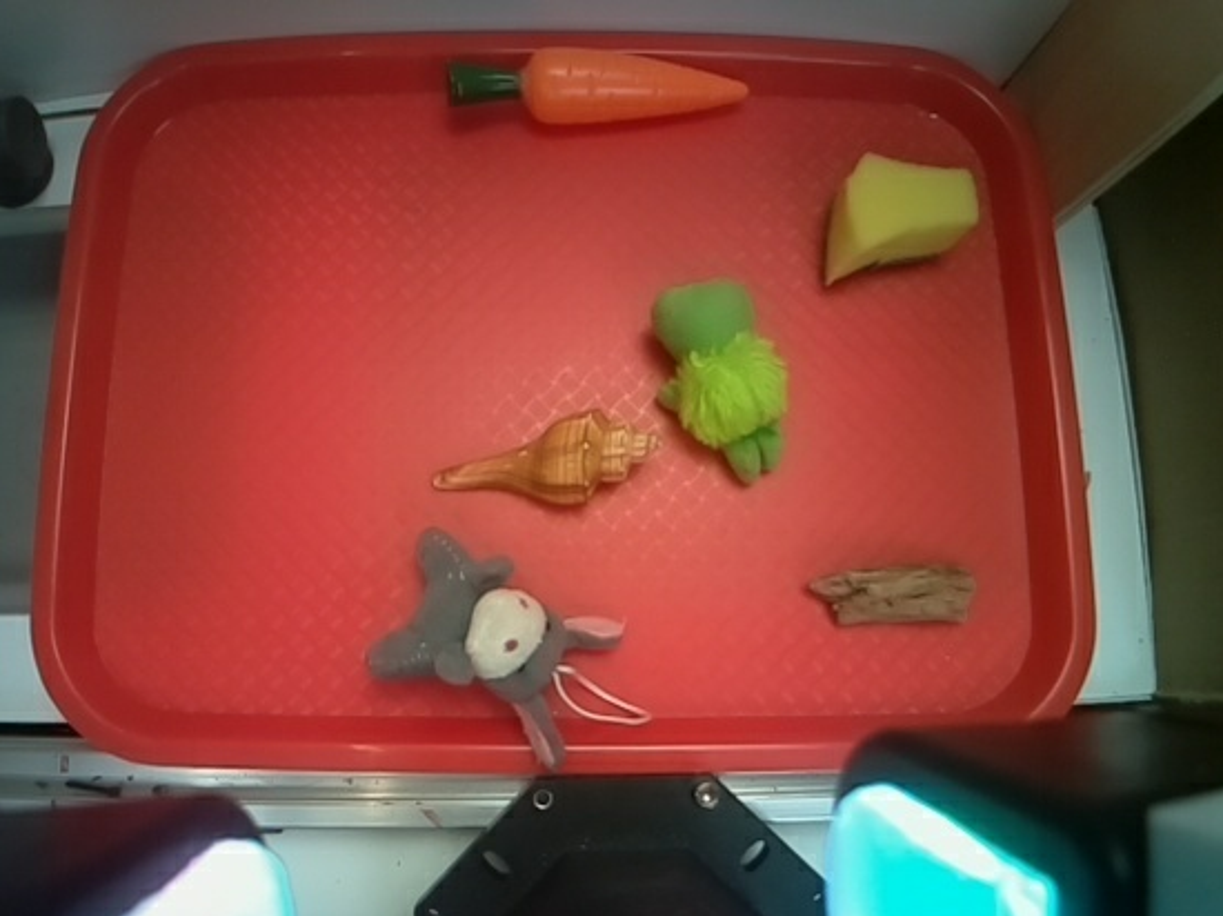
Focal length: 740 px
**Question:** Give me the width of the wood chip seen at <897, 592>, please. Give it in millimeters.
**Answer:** 22 mm.

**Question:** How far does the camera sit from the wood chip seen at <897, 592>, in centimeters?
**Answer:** 28.0 cm.

